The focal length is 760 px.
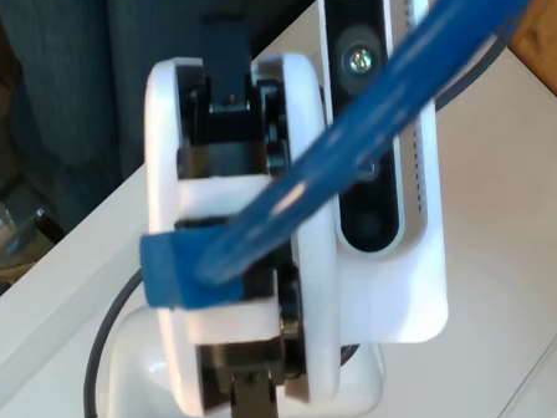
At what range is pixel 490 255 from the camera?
170.4 cm

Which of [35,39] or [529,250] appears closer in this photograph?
[35,39]

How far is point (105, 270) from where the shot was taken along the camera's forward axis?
1452 mm

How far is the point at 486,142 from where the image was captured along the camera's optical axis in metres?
1.82

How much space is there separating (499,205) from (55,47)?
1.04 metres

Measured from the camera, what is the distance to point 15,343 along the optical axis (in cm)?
136.2

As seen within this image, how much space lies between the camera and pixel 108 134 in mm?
1623

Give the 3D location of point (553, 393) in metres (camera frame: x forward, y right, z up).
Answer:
(1.617, 0.589, -0.395)

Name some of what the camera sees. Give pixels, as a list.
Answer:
- blue boot [175,271]
- cable [393,95]

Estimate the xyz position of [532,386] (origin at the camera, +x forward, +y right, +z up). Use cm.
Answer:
(161.1, 54.2, -37.8)

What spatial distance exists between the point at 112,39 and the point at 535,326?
1.07 m

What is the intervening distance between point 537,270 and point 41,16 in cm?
117.7

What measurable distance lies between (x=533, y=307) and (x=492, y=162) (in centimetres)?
35.5

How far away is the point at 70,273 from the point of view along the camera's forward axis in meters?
1.43

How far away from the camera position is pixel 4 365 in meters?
1.34

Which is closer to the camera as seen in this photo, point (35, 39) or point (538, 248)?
point (35, 39)

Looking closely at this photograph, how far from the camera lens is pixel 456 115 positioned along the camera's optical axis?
1.83 meters
